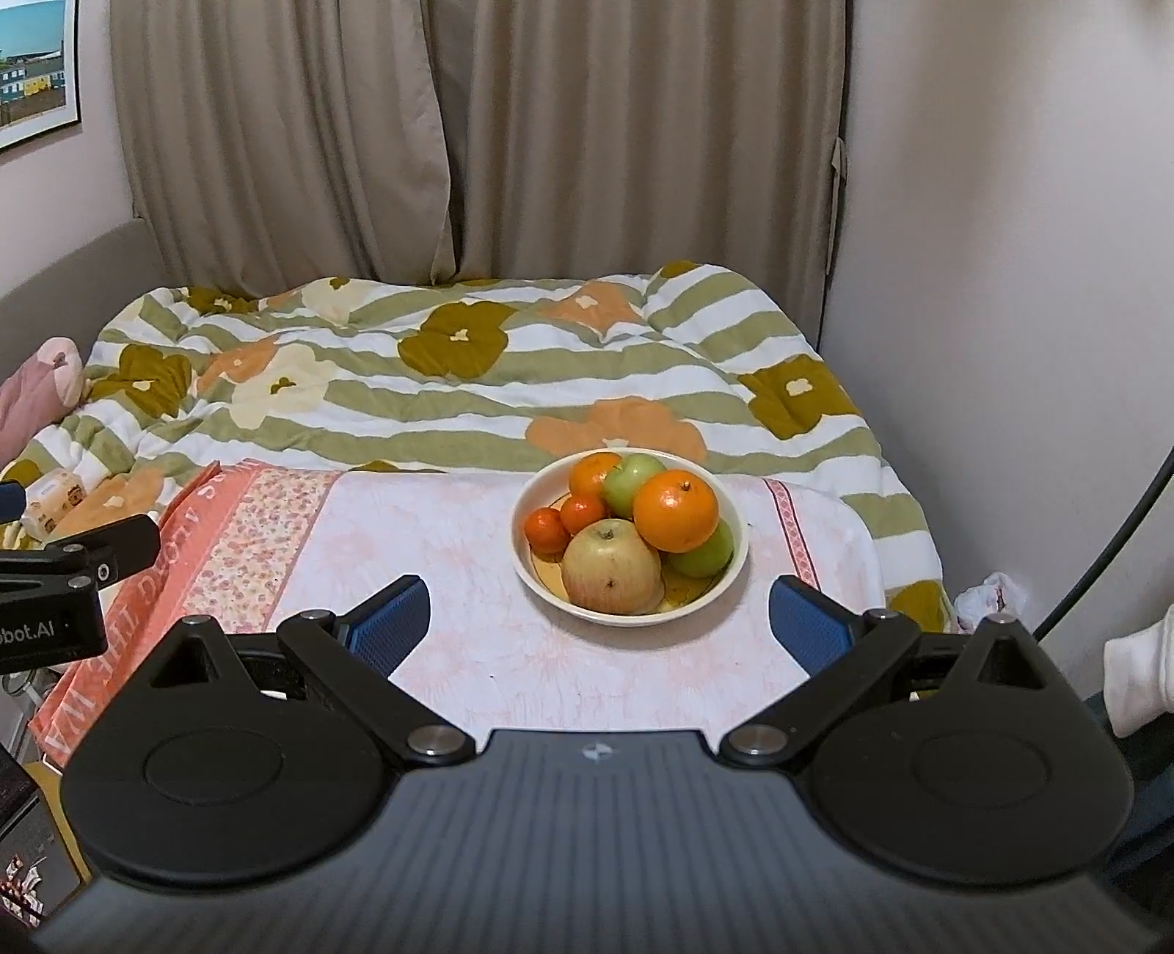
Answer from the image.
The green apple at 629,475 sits 428 millimetres from the camera.
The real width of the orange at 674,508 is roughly 59 millimetres.
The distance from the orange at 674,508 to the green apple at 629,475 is 61 millimetres.
